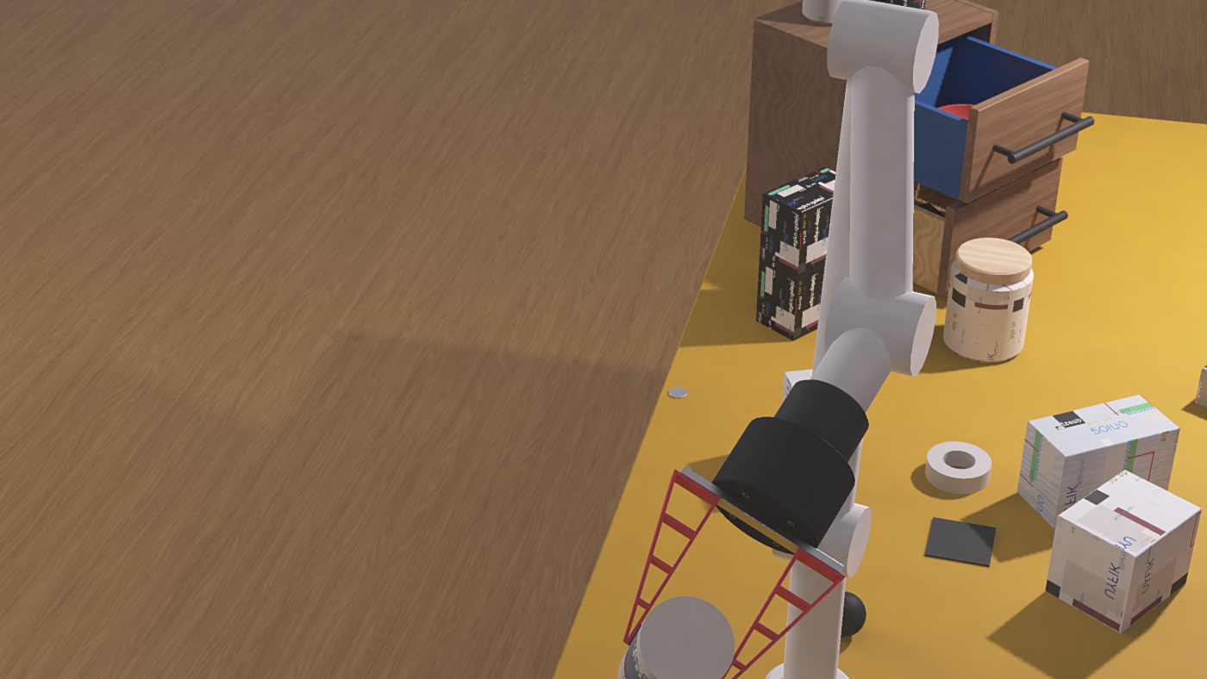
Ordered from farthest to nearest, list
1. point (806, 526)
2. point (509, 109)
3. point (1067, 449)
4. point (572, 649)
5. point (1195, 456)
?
point (509, 109) → point (1195, 456) → point (1067, 449) → point (572, 649) → point (806, 526)

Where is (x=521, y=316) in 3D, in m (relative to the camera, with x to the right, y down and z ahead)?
(-0.166, -0.046, 3.790)

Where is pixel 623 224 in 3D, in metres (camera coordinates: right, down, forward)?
(0.045, -0.253, 4.128)

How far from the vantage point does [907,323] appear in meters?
1.26

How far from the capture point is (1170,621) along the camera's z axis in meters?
1.67

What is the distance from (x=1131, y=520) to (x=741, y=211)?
80.5 centimetres

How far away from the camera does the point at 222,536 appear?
124.81 inches

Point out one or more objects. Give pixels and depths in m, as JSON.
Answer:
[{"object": "box", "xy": [1094, 452], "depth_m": 1.750}]

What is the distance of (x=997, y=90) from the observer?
2.21 metres

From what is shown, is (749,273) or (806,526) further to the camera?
(749,273)

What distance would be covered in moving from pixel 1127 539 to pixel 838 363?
1.644 feet

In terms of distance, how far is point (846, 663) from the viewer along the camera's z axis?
5.312 ft

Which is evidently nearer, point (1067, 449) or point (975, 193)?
point (1067, 449)

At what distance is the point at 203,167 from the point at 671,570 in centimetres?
335.0

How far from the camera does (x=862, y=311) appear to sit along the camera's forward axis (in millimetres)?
1271

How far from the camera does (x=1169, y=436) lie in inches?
70.02

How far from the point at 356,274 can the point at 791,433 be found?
2804 millimetres

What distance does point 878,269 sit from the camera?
127.2 cm
